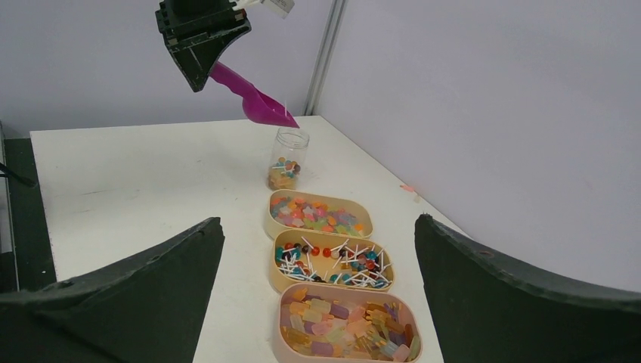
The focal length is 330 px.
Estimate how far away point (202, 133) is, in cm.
76.0
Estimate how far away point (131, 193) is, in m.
0.542
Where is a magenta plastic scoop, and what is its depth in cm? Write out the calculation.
Location: (265, 113)
Edge pixels: (245, 112), (259, 91)
Size in pixels = sqrt((259 - 245)^2 + (112 - 91)^2) = 25 px
Real size ≈ 4.0 cm
Distance from the camera = focal length * real size / size in pixels = 330 * 4.0 / 25 = 52.8 cm
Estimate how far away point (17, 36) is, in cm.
56.7
